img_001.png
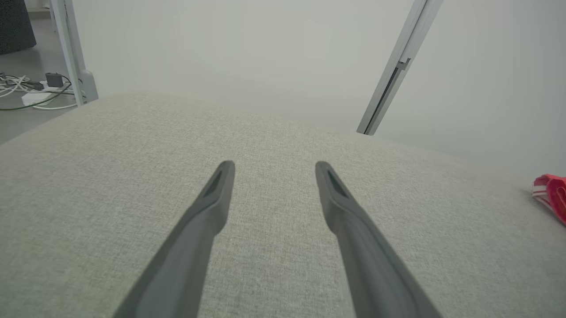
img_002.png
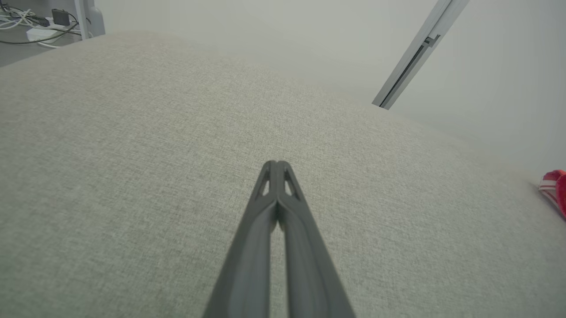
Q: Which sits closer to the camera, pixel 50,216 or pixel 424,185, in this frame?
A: pixel 50,216
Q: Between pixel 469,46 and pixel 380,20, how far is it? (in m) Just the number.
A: 0.267
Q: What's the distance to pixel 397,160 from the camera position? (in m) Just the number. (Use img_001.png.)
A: 0.370
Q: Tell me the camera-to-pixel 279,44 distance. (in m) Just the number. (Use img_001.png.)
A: 0.645
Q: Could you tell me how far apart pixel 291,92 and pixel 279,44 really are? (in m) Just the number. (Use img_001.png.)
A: 0.149
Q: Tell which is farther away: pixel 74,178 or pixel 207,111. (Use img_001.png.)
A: pixel 207,111
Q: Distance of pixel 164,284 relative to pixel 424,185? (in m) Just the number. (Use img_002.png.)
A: 0.272
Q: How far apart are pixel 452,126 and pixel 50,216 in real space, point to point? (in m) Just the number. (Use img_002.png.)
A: 0.962
